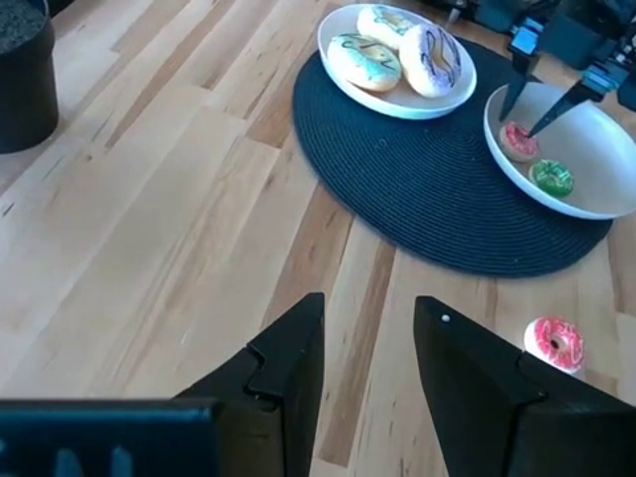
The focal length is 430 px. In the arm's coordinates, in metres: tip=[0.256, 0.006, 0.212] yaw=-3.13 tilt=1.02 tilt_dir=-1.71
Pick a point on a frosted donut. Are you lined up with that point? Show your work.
Frosted donut: at (429, 53)
Where the gripper would land if lowered vertically: (281, 469)
Offset right in the picture ≈ 0.123 m
Offset up in the picture ≈ 0.406 m
Picture right, in the arm's axes = (cos(yaw), sin(yaw)) = (cos(-3.13), sin(-3.13)) = (-1.000, -0.012)
Picture up, in the arm's axes = (-sin(yaw), cos(yaw)) = (0.012, -1.000)
Move = offset right × picture right + offset up × picture up = 0.123 × (-1.000, -0.012) + 0.406 × (0.012, -1.000) = (-0.118, -0.407) m
New position = tip + move = (0.256, 0.006) + (-0.118, -0.407) = (0.138, -0.401) m
Length of the move = √((-0.118)² + (-0.407)²) = 0.424 m
Lined up (within 0.02 m)? 0.424 ≥ 0.02, so no
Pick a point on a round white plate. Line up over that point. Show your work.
Round white plate: at (399, 104)
Where the gripper would land if lowered vertically: (281, 469)
Offset right in the picture ≈ 0.098 m
Offset up in the picture ≈ 0.364 m
Picture right, in the arm's axes = (cos(yaw), sin(yaw)) = (cos(-3.13), sin(-3.13)) = (-1.000, -0.012)
Picture up, in the arm's axes = (-sin(yaw), cos(yaw)) = (0.012, -1.000)
Move = offset right × picture right + offset up × picture up = 0.098 × (-1.000, -0.012) + 0.364 × (0.012, -1.000) = (-0.094, -0.365) m
New position = tip + move = (0.256, 0.006) + (-0.094, -0.365) = (0.162, -0.359) m
Length of the move = √((-0.094)² + (-0.365)²) = 0.377 m
Already lined up (within 0.02 m)? 0.377 ≥ 0.02, so no
